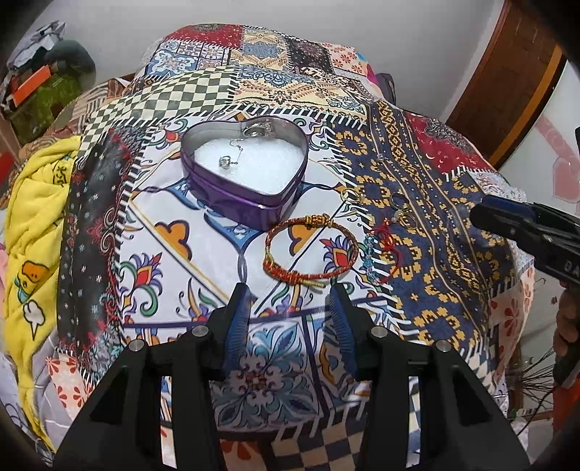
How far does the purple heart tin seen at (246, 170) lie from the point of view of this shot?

about 144 mm

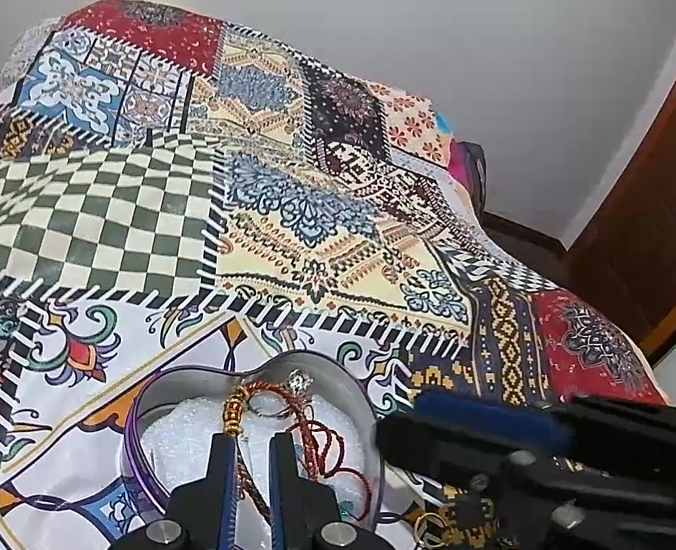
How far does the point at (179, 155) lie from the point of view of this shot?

about 286 mm

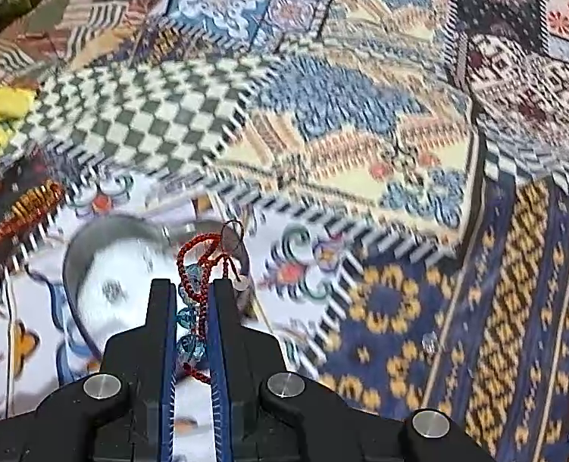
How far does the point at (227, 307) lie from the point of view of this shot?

about 109 mm

